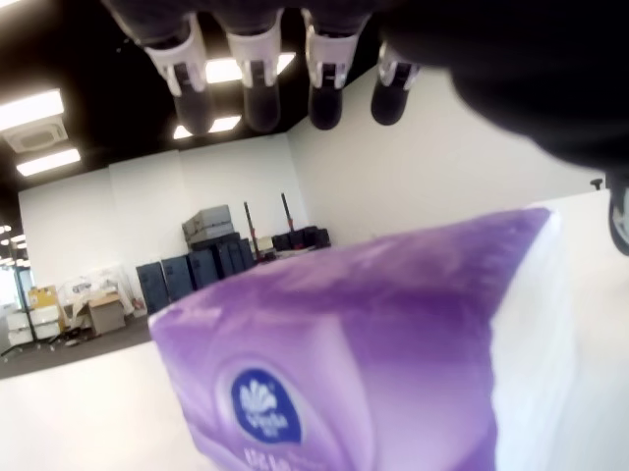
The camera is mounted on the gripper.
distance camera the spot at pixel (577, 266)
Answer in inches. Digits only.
10.4
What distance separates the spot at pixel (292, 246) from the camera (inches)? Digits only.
243.9
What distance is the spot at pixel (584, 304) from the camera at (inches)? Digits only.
7.5
